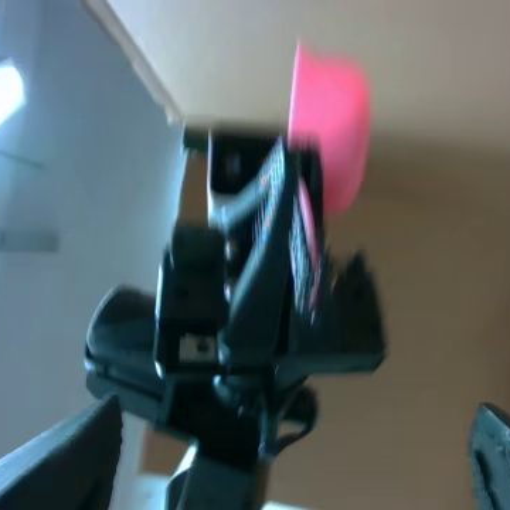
You're looking through the wrist camera. How would you move to aim straight at the pink scoop located at x=332, y=94?
Right: 13 millimetres, then up: 54 millimetres.
Tell me the distance from the camera to the pink scoop located at x=332, y=94.
173 millimetres.
